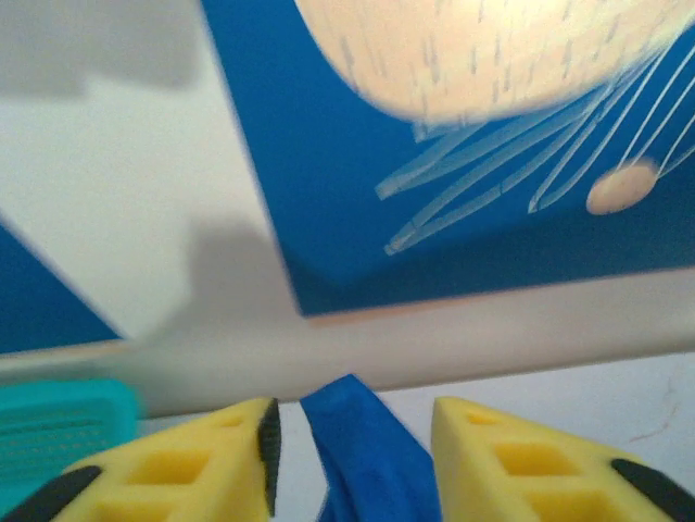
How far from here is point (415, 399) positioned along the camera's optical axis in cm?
37.8

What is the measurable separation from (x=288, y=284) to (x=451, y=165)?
120mm

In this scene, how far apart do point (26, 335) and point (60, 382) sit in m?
0.045

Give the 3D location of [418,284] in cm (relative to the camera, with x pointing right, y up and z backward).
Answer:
(4.5, -1.5, -27.4)

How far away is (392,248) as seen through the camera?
243 millimetres

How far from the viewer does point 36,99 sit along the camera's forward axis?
15.6cm

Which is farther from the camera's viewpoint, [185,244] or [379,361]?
[379,361]

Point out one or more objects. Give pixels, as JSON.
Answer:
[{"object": "blue cloth", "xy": [369, 458]}]

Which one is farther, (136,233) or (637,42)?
(136,233)

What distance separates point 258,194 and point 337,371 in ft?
0.684

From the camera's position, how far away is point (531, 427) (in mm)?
74

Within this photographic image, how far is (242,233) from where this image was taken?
222 millimetres

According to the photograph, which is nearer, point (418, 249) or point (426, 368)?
point (418, 249)

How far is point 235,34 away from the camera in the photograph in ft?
0.476

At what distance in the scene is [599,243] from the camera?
258 millimetres

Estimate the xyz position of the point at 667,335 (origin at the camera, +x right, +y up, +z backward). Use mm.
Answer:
(284, -67, -376)

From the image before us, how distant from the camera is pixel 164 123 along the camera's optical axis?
0.553ft

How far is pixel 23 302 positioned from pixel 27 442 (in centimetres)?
13.3
